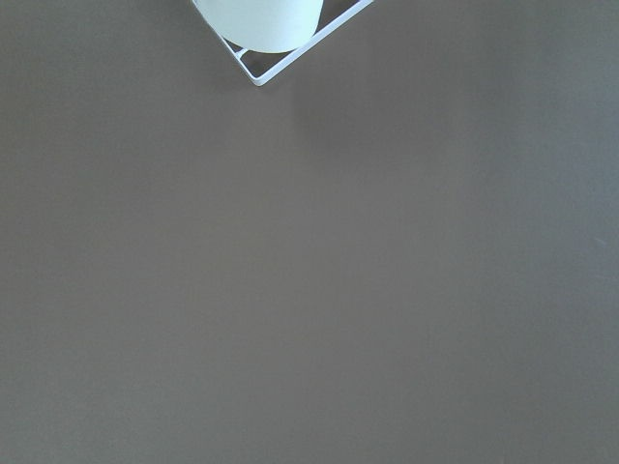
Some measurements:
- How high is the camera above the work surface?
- Roughly 35.2 centimetres
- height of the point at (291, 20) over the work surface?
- Roughly 10.7 centimetres
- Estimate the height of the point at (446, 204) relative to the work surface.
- Roughly 0.0 centimetres
